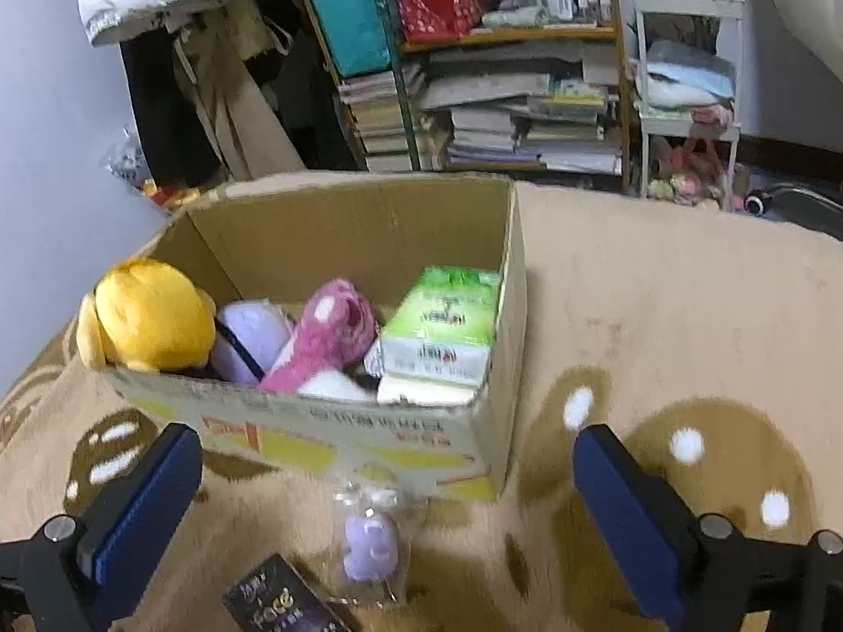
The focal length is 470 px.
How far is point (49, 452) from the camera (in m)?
0.345
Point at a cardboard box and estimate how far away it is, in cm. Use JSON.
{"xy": [313, 431], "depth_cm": 20.7}
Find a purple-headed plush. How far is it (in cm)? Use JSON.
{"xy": [249, 342], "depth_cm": 30.4}
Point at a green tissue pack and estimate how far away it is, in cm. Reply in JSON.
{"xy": [443, 316], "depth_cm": 21.8}
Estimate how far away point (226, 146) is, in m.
1.156
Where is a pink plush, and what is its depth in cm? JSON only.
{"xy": [329, 340], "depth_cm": 28.1}
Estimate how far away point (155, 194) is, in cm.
115.7
